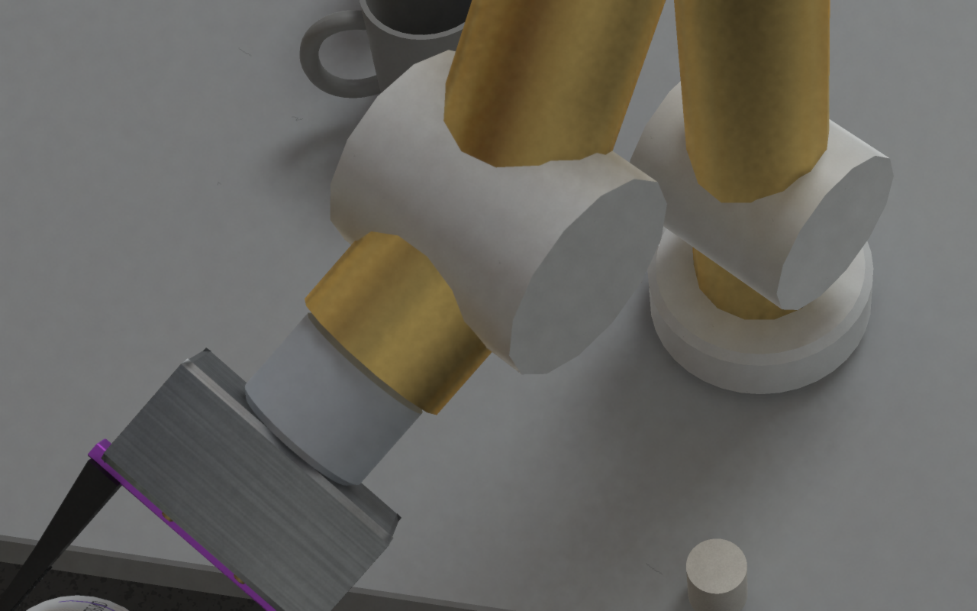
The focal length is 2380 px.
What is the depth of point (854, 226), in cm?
108.5
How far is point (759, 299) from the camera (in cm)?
111.8
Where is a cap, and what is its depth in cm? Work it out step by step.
Location: (717, 577)
Endpoints: (687, 574), (746, 574)
Apparent size = 746 − 687 = 59 px
Real size ≈ 2.7 cm
Depth = focal length × real size ÷ apparent size = 2380 × 2.7 ÷ 59 = 108.9 cm
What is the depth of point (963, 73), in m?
1.24
